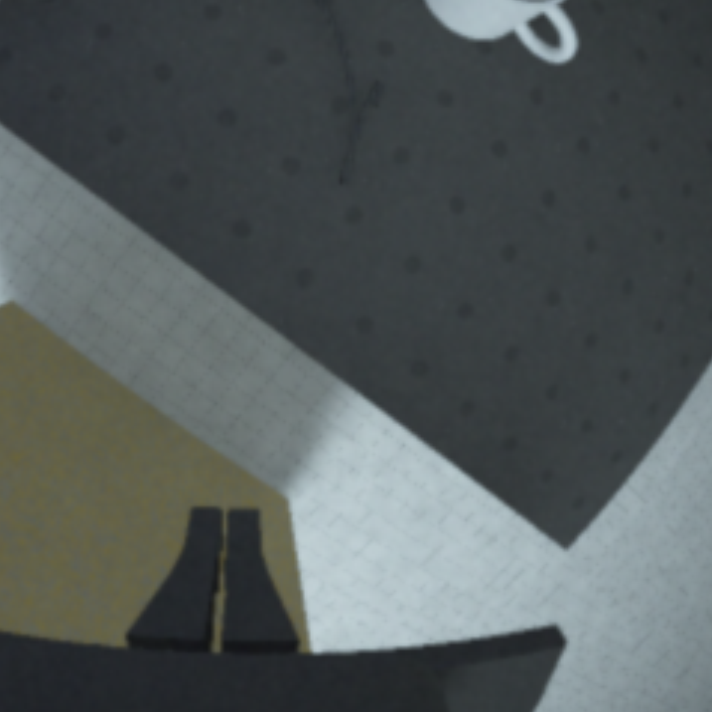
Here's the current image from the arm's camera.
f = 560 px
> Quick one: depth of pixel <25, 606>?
Depth: 16.5 in.
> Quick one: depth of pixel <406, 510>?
Depth: 47.0 in.
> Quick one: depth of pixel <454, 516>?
Depth: 48.2 in.
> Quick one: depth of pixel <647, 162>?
Depth: 16.1 in.
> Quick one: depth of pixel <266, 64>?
Depth: 13.1 in.
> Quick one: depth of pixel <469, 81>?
Depth: 14.3 in.
